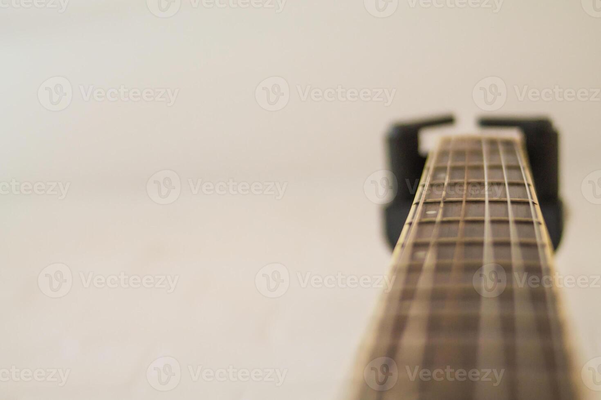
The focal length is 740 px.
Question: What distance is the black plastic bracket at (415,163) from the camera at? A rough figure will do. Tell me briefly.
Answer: In this image, the depth of the black plastic bracket at (415,163) is roughly 40 cm.

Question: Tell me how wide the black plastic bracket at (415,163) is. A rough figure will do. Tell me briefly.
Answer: The estimated width of the black plastic bracket at (415,163) is 8 cm.

